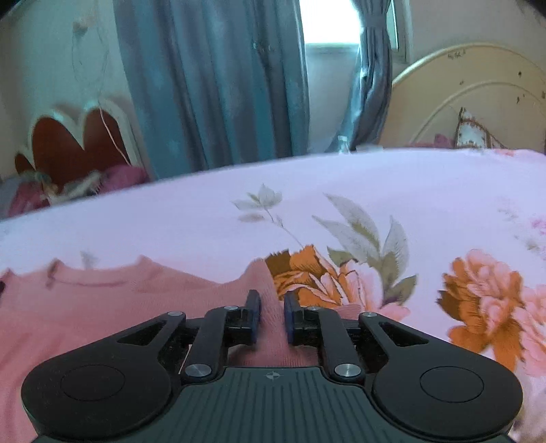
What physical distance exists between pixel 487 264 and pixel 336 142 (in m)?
1.014

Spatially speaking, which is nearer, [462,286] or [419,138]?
[462,286]

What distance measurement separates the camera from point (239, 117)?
41.24 inches

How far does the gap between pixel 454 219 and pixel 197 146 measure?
46.36 inches

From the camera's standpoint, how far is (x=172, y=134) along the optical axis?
1.089 meters

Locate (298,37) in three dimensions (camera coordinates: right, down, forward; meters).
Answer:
(0.111, -0.777, 0.765)

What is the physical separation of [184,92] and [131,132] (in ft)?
1.332

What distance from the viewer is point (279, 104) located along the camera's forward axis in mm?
976

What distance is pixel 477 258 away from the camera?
0.173 m

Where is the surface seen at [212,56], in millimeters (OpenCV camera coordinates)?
(-252, -784, 879)

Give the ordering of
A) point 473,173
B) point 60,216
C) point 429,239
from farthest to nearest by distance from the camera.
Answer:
point 60,216 > point 473,173 > point 429,239

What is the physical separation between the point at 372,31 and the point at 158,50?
0.932m

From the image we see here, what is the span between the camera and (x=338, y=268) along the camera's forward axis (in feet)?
0.657

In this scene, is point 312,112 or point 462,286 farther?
point 312,112

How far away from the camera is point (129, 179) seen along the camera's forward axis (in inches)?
47.17

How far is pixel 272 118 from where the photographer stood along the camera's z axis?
1012 mm

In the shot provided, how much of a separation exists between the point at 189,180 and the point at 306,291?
10.16 inches

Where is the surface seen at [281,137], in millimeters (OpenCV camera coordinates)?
(46, -437, 1066)

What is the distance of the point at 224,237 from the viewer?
246 mm

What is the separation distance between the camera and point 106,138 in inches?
44.94

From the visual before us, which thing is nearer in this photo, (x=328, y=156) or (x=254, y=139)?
(x=328, y=156)

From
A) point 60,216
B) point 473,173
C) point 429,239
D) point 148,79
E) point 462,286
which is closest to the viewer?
point 462,286

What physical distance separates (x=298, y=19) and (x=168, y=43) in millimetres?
582
